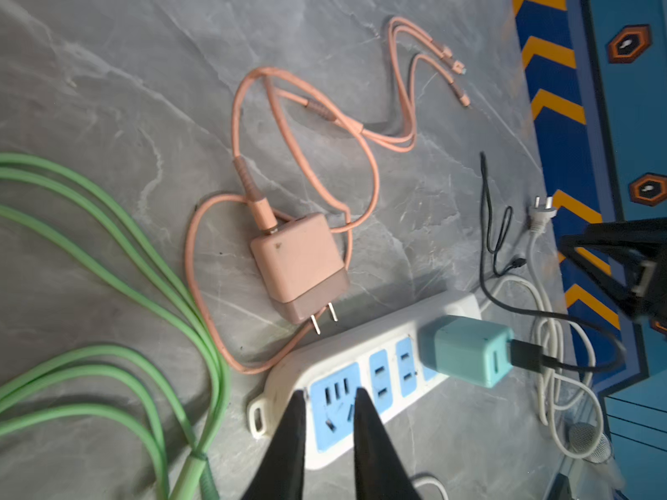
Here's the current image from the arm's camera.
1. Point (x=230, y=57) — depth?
6.2 inches
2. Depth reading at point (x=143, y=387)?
4.9 inches
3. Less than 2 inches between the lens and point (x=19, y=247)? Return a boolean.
false
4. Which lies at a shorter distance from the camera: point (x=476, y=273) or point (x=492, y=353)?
point (x=492, y=353)
